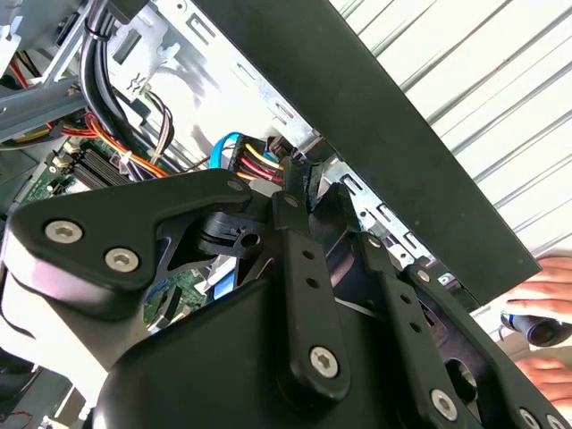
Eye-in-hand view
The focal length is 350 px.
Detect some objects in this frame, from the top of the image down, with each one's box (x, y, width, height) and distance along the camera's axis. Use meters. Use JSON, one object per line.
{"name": "black cable bundle", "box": [80, 0, 101, 172], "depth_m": 0.205}
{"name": "black cable bundle", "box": [147, 91, 28, 73], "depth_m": 0.275}
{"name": "green circuit board", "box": [19, 140, 186, 184], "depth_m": 0.354}

